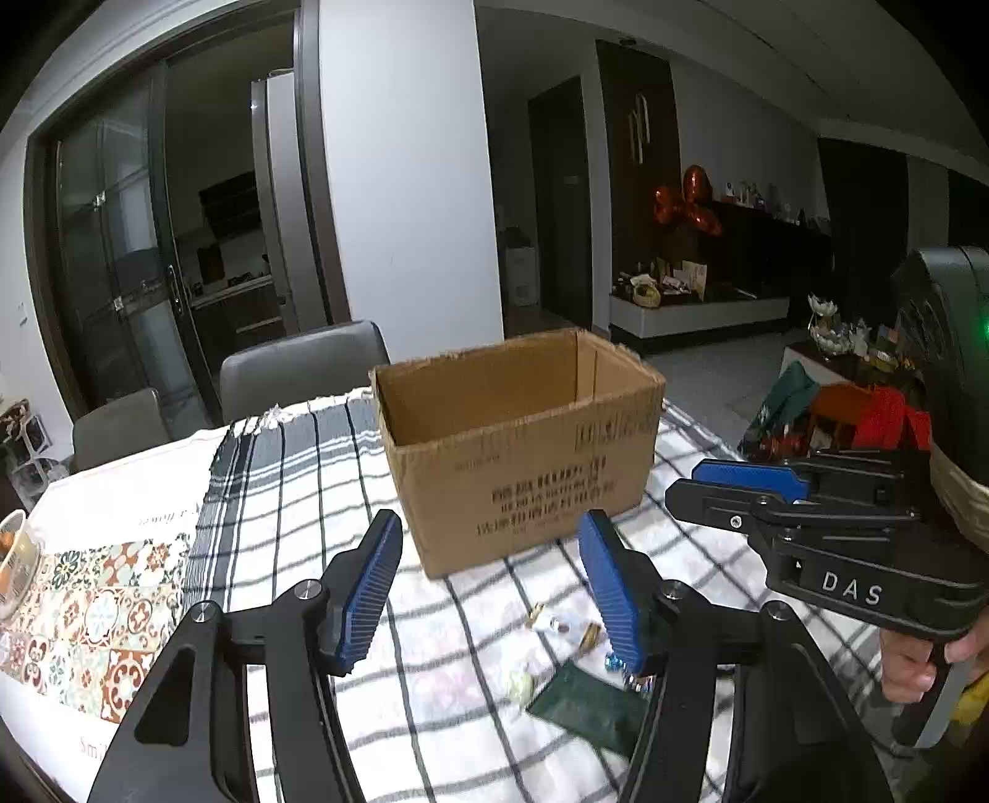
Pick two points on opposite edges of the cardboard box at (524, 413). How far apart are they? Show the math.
Physical size ≈ 20.1 cm
Opposite edges: (503, 343), (561, 536)
Apparent size = √((561 - 503)² + (536 - 343)²) = 202 px
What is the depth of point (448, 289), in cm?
138.2
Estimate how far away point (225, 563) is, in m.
0.334
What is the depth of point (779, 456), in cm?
48.2
